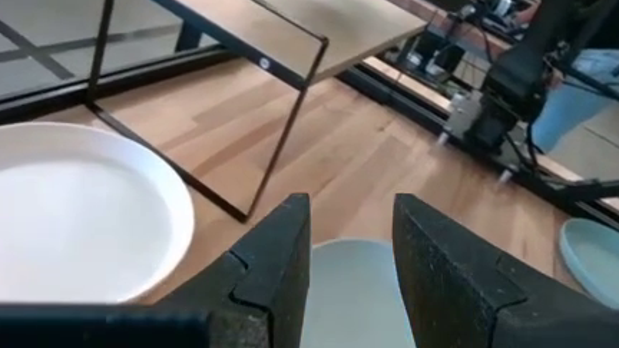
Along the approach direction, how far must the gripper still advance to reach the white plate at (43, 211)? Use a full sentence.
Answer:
The forward distance from the fingertips along the tool axis to the white plate at (43, 211) is 8.0 in.
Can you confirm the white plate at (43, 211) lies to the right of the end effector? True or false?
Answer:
False
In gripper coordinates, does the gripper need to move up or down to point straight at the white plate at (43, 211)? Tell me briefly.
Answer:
You'd move down.
